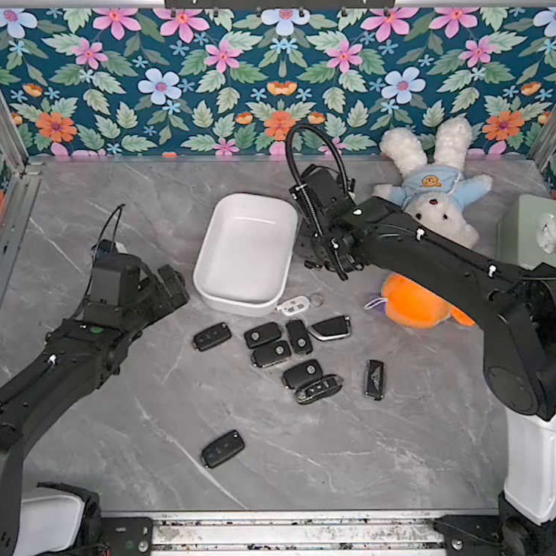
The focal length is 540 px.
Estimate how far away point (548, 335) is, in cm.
54.9
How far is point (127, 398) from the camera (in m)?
0.894
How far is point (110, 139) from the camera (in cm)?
122.8
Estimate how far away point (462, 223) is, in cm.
102.3
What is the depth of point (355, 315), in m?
0.980
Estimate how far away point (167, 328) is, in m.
0.970
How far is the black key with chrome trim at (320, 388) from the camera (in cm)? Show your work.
Physical size ≈ 8.8 cm
Edges: (296, 399), (345, 378)
Apparent size = √((345 - 296)² + (399 - 378)²) = 53 px
Distance = focal length × physical size / apparent size = 540 × 8.8 / 53 = 89.7 cm
